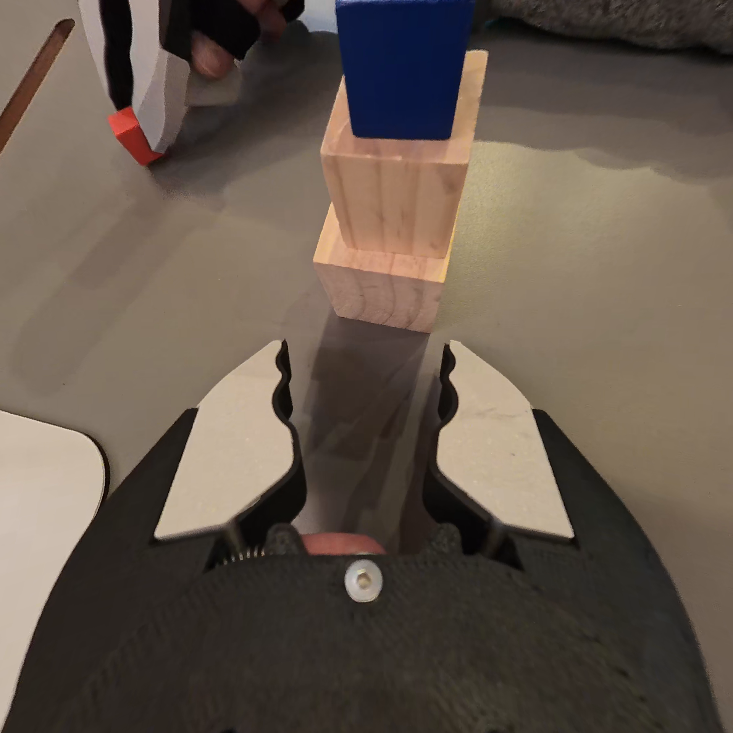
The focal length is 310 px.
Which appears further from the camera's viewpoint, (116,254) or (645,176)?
(116,254)

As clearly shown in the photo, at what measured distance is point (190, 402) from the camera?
0.161 m

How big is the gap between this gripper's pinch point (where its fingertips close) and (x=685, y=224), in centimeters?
17.6

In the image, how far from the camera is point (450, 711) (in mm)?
37

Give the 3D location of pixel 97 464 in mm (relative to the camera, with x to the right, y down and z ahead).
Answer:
(-135, 49, 154)

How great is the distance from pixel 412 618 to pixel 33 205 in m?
0.321

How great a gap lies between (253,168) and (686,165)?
24.9 cm

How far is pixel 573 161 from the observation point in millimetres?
175

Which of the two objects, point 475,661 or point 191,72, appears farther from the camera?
point 191,72

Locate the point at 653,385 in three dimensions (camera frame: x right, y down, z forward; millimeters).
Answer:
(131, 9, 140)

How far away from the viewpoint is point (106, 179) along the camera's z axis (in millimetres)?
208

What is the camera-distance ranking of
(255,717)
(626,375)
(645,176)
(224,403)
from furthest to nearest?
(645,176), (626,375), (224,403), (255,717)

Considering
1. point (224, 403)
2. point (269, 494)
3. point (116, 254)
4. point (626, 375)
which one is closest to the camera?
point (269, 494)

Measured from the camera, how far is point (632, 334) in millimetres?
147

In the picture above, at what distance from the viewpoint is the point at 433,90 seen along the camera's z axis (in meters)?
0.067

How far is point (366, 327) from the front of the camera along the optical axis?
16.2cm

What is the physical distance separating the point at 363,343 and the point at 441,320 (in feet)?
0.137

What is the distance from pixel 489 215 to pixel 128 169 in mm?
239

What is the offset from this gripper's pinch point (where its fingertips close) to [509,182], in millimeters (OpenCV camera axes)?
(82, -95, 33)

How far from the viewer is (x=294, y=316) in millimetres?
168

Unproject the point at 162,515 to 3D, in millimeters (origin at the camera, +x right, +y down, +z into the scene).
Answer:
(-41, 30, 62)

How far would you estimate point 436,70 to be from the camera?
0.063 metres

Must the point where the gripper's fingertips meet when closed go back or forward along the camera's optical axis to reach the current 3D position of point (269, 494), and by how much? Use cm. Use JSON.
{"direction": "back", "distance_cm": 7.7}

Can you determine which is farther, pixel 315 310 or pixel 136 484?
pixel 315 310

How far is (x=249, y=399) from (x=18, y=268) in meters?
0.226

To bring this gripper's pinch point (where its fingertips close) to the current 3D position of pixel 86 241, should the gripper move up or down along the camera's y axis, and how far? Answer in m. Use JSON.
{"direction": "up", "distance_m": 0.070}

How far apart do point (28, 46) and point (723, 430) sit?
0.540 meters
